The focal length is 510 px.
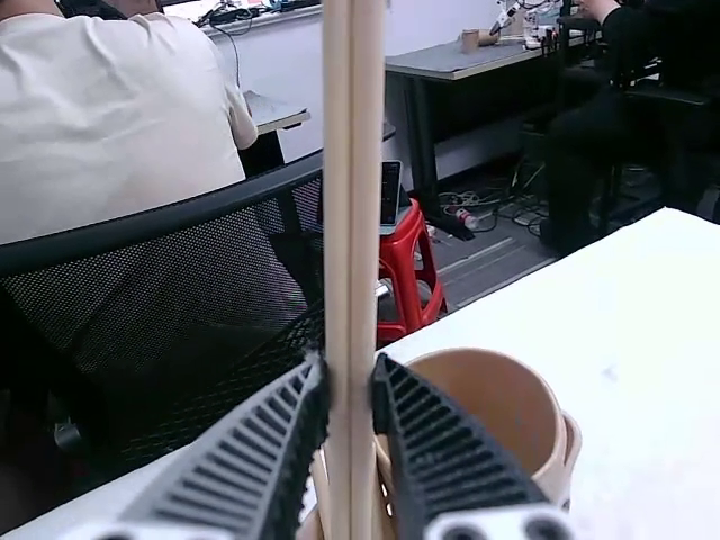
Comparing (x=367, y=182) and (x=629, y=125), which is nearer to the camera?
(x=367, y=182)

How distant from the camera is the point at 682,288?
48.9 cm

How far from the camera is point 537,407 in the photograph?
8.20 inches

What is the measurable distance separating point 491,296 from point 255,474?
0.465 meters

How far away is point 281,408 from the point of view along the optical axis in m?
0.102

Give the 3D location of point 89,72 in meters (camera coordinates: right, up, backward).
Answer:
(-0.294, 0.217, -0.580)

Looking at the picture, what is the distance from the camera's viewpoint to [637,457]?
1.172 ft

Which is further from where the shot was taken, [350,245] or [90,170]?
[90,170]

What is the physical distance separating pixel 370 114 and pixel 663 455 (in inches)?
14.57

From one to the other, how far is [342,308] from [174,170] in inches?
22.39

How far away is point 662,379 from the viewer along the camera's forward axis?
408 mm

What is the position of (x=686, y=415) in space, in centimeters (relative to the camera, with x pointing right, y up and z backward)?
(24.9, -11.2, -37.8)

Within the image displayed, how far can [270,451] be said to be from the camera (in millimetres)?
91

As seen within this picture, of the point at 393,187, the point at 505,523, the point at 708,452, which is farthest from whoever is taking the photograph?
the point at 393,187

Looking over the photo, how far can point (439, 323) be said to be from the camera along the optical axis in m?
0.502

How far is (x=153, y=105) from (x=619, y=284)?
554 mm

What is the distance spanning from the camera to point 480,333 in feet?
1.576

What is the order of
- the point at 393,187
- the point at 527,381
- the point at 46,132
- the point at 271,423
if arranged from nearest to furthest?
the point at 271,423
the point at 527,381
the point at 46,132
the point at 393,187

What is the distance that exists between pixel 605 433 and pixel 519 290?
0.177 m

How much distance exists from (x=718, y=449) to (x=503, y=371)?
0.244 metres

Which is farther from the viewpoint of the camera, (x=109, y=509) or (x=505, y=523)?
(x=109, y=509)

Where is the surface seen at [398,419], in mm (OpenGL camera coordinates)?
(10, -30, -101)

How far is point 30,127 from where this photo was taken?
21.46 inches
